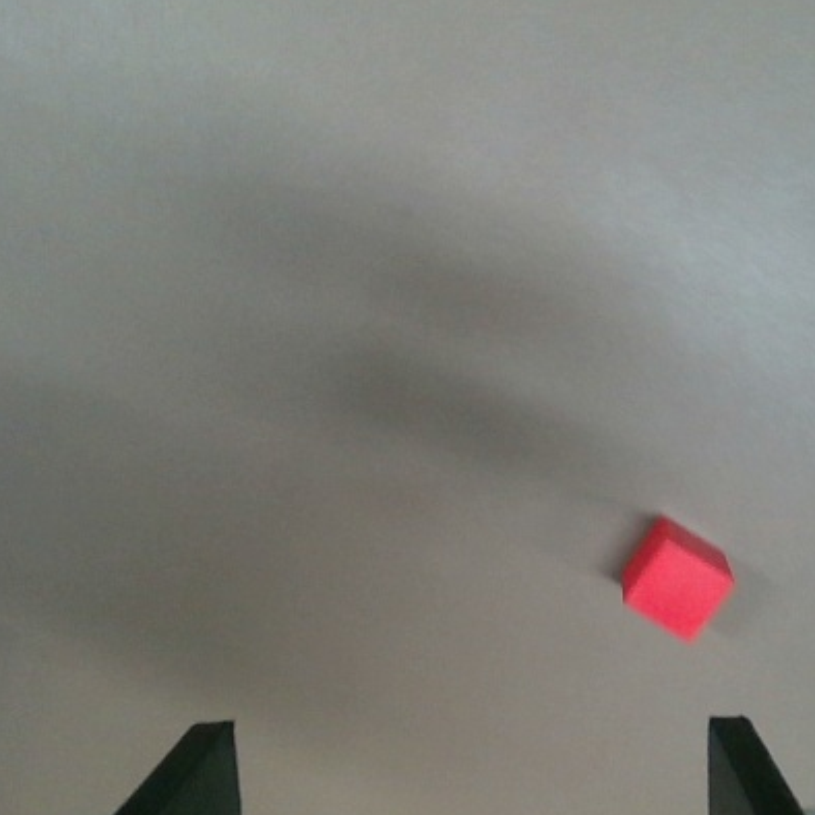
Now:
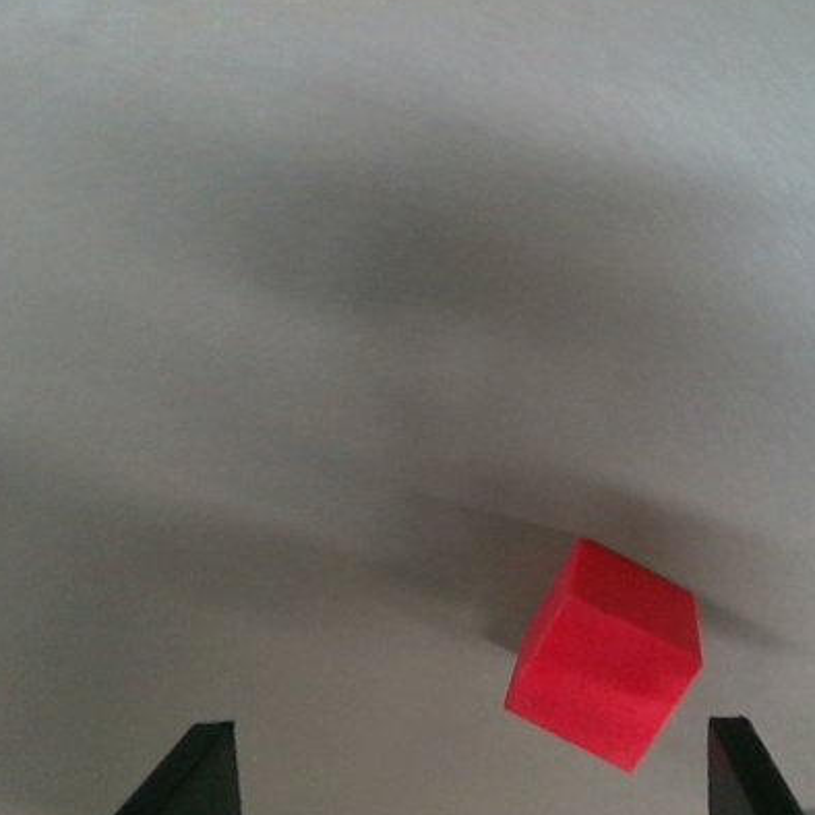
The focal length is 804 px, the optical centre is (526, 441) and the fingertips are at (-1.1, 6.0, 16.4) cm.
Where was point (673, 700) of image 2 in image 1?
[716, 599]
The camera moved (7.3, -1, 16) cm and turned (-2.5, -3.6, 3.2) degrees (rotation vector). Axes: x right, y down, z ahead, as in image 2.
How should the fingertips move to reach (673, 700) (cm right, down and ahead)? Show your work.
In image 1: (716, 599)
Lens distortion: small
Without the rotation = (716, 599) rotated by (2.5, 3.6, -3.2) degrees = (776, 553)
Parallax in y = 553 - 700 = -147 px
Pixels from centre = 553 - 441 = 112 px
Depth = (focal length · move down - pixels from centre · move ahead) / parallax = (804 · (-1) - 112 · 16) / (-147) = (-804 - 1792) / (-147) = -2596 / (-147) = 17.7 cm
Right of the camera = (x - centre x) · depth / focal length = (673 - 526) · 17.7 / 804 = 3.2 cm
Down from the camera = (y - centre y) · depth / focal length = (700 - 441) · 17.7 / 804 = 5.7 cm
From the fingertips = (right, down, depth) - fingertips = (3.2, 5.7, 17.7) - (-1.1, 6.0, 16.4) = (4.3, -0.3, 1.3) cm
Between the fingers? maybe
